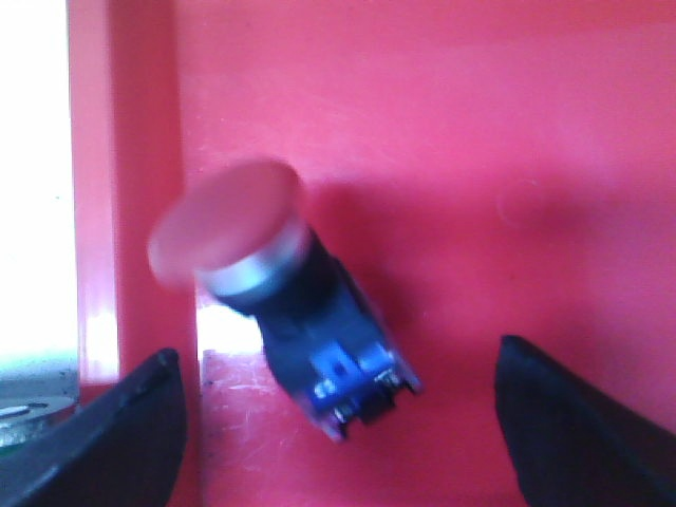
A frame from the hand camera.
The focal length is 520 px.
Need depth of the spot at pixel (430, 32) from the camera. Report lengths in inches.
7.0 in
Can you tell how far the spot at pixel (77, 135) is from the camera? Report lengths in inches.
6.3 in
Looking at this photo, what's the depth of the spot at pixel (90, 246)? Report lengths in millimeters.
155 mm
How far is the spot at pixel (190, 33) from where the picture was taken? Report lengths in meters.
0.186 m
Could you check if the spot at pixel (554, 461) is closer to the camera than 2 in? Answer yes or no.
no
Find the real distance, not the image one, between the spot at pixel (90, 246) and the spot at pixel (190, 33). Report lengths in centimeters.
8.4 cm
